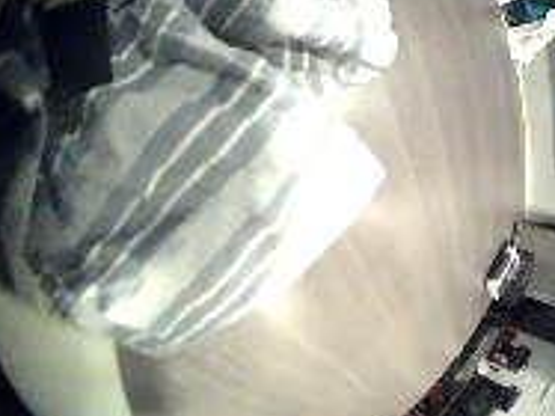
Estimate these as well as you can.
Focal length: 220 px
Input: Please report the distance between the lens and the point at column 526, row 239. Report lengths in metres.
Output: 1.180 metres.
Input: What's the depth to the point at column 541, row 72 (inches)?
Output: 21.4 inches.
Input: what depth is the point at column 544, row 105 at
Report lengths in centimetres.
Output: 64.7 centimetres.
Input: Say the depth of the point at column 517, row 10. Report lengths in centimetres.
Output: 30.3 centimetres.
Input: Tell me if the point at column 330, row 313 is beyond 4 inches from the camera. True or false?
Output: True.
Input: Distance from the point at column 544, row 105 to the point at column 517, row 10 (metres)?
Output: 0.868 metres.
